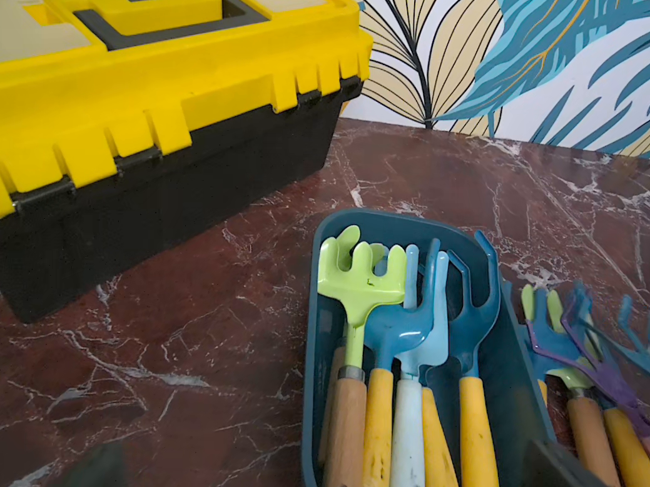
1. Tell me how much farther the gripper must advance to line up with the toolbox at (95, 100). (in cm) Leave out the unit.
18.1
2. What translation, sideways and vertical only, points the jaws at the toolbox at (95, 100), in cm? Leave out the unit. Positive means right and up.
-12.9, 3.8
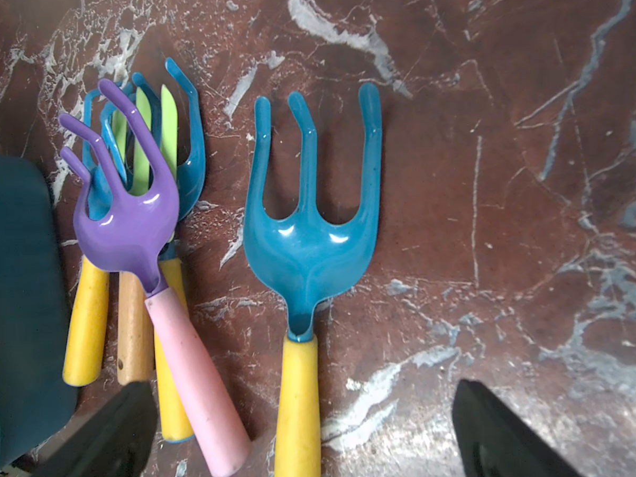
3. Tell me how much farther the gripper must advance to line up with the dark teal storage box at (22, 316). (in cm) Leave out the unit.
13.7
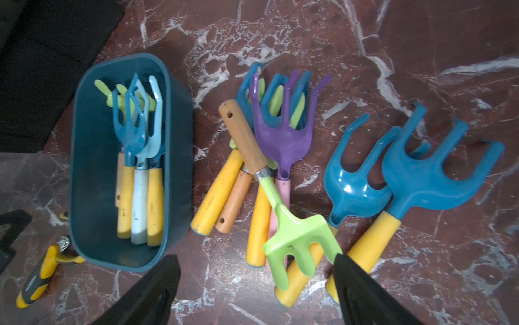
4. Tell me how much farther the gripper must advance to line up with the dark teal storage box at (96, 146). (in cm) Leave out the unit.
18.7
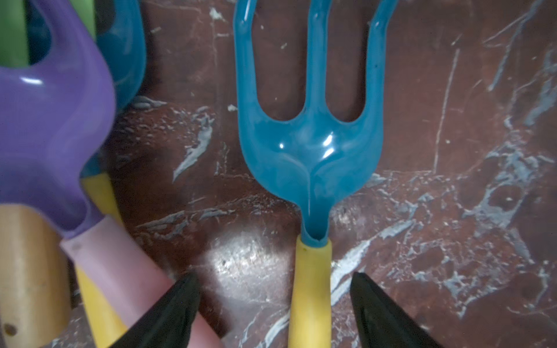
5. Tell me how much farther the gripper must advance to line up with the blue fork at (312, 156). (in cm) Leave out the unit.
2.2
